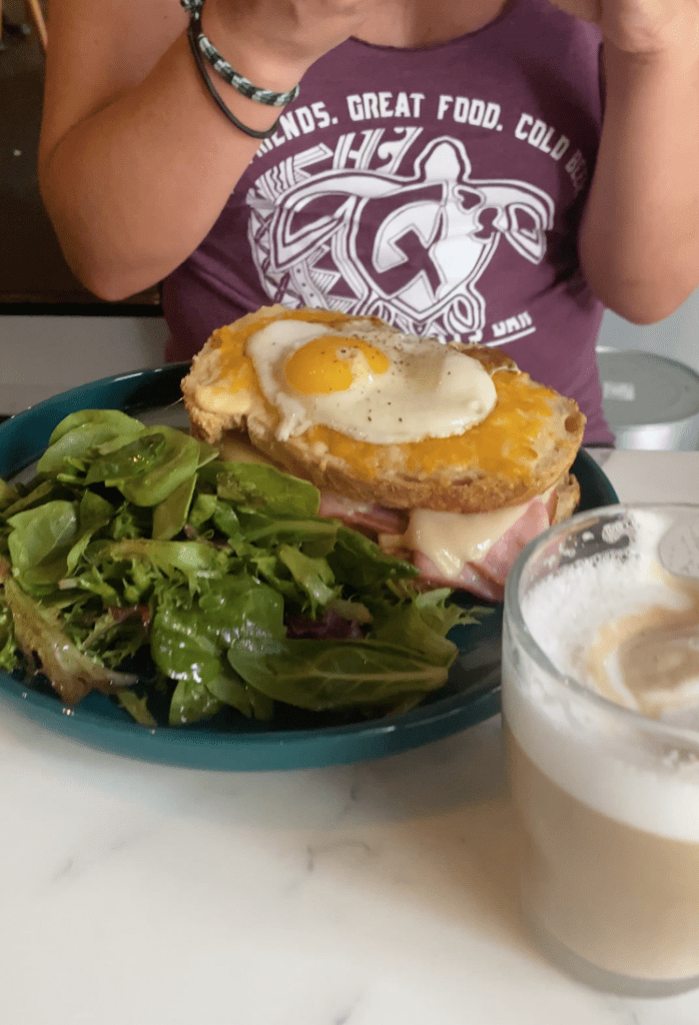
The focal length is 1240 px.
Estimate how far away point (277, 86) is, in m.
0.47
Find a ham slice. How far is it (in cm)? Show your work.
Pixel: (432, 577)
Edge pixels: (320, 515), (518, 554)
Size in pixels = sqrt((518 - 320)**2 + (554 - 515)**2) = 202 px
Real size ~ 7.5 cm
Distance from the camera = focal length * real size / size in pixels = 1240 * 7.5 / 202 = 46.0 cm
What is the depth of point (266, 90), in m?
0.47
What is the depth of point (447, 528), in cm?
45.8
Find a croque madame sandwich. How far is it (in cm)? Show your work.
Pixel: (395, 434)
Edge pixels: (201, 351), (573, 508)
Size in pixels = sqrt((573 - 201)**2 + (508 - 351)**2) = 404 px
Real size ~ 15.2 cm
Distance from the camera = focal length * real size / size in pixels = 1240 * 15.2 / 404 = 46.7 cm
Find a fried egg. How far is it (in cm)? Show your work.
Pixel: (368, 382)
Edge pixels: (247, 355), (495, 400)
Size in pixels = sqrt((495 - 247)**2 + (400 - 355)**2) = 252 px
Real size ~ 9.5 cm
Distance from the camera = focal length * real size / size in pixels = 1240 * 9.5 / 252 = 46.7 cm
